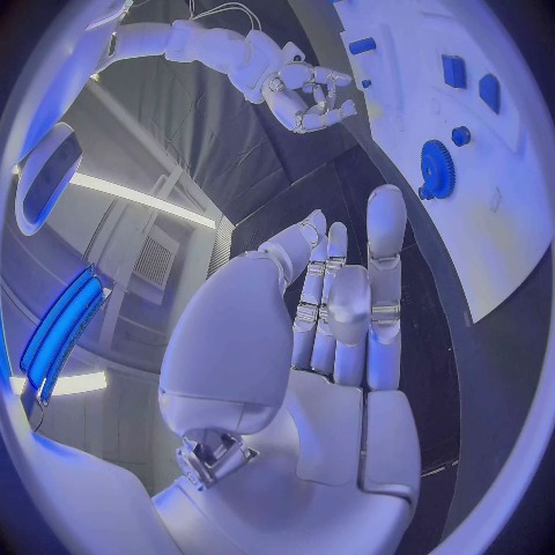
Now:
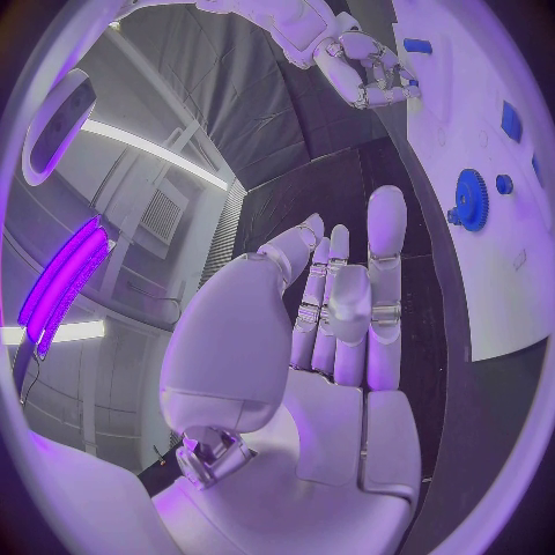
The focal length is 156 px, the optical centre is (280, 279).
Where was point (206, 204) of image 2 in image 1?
[196, 245]
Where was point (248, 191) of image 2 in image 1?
[235, 225]
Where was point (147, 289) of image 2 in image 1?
[146, 337]
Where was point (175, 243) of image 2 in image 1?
[169, 288]
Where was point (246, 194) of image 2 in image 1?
[235, 228]
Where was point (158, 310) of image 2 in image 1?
[159, 356]
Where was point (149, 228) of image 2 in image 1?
[143, 276]
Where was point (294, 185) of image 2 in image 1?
[278, 211]
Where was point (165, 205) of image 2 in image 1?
[157, 251]
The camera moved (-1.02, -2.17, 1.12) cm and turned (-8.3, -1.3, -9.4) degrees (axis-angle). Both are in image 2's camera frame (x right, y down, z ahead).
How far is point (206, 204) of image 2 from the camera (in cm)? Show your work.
In image 1: (196, 245)
Lens distortion: too large to triangulate
Estimated depth: about 192.2 cm
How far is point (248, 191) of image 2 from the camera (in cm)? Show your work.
In image 1: (235, 225)
Lens distortion: too large to triangulate
Estimated depth: about 146.9 cm
